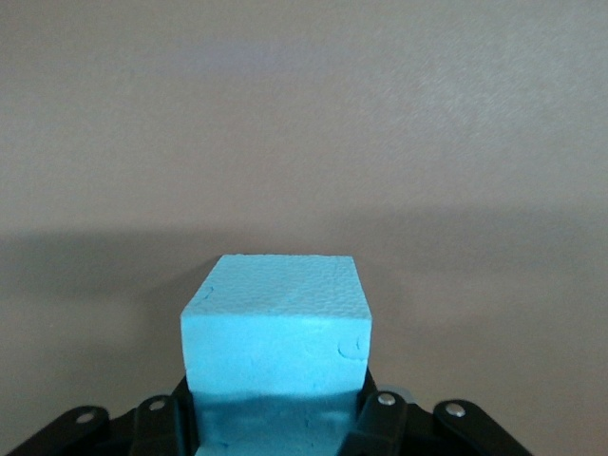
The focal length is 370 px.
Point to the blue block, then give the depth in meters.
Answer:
[275,328], 0.108 meters

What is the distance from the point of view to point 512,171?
17.0 centimetres

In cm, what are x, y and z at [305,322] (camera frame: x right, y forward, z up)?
(0.0, 10.8, -2.7)

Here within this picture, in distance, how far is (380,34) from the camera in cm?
15.8

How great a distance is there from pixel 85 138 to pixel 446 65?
0.537 ft

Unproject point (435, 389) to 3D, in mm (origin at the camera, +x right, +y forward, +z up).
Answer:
(65, 185, -81)

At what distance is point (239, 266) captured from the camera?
0.14 m

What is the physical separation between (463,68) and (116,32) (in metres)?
0.15

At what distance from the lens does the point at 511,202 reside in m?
0.17

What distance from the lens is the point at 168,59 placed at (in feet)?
0.52

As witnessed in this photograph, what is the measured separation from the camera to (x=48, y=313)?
175 mm

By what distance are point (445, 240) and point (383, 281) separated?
0.115 ft

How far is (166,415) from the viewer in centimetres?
10.5

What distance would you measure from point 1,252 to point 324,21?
0.18 meters

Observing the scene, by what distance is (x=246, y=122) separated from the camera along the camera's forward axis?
162mm

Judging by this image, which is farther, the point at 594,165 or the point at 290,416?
the point at 594,165

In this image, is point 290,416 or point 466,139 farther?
point 466,139
